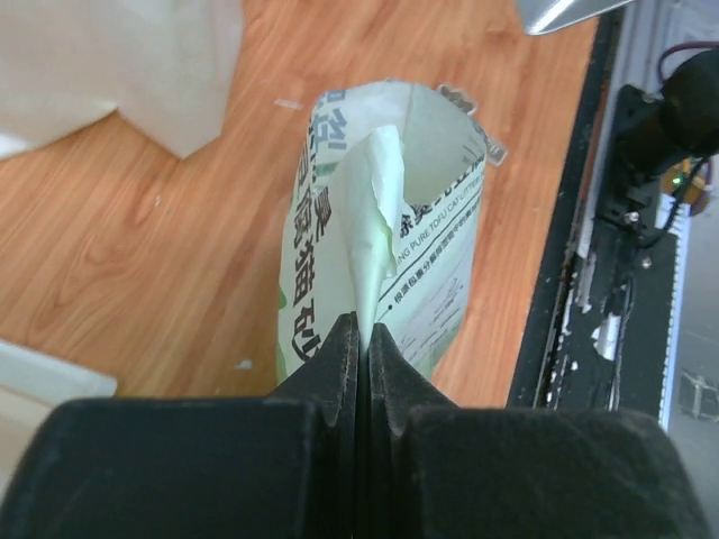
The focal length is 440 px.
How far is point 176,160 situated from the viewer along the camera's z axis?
0.390 metres

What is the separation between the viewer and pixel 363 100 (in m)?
0.221

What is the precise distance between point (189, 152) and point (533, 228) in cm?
33.6

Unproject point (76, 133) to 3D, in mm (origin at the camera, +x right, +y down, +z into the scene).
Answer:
(-251, -122, 376)

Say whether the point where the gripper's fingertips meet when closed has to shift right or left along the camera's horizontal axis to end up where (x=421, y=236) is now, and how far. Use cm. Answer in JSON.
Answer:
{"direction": "right", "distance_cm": 2.5}

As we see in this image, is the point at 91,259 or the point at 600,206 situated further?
the point at 600,206

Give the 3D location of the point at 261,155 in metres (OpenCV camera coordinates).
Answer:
(-0.098, -0.110, 0.409)

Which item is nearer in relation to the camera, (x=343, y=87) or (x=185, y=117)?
(x=185, y=117)

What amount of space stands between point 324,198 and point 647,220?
44.6cm

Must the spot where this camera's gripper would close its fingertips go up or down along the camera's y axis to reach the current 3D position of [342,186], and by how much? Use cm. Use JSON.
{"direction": "up", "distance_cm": 4.9}

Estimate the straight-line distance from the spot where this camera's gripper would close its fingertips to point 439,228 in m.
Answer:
0.075

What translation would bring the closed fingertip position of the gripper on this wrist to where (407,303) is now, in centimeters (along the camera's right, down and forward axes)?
(1.9, -0.5, 5.0)

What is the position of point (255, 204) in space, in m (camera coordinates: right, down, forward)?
(-0.100, -0.062, 0.394)

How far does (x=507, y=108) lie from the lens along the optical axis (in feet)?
1.618

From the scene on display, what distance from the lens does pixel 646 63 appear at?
572mm

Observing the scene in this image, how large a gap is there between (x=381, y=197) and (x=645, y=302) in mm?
438

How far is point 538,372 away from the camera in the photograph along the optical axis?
41.9 cm

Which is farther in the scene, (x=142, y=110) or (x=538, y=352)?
(x=538, y=352)

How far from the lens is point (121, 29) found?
25.0 centimetres

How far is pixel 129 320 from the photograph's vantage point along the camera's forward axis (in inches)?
13.53

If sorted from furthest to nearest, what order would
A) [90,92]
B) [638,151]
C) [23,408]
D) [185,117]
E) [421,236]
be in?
[638,151] → [90,92] → [185,117] → [23,408] → [421,236]

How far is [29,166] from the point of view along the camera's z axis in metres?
0.359

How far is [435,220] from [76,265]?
0.302 meters

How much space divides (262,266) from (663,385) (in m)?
0.407

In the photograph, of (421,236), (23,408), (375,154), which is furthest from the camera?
(23,408)

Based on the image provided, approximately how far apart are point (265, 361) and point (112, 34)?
245 mm

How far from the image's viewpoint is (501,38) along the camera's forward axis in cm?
52.4
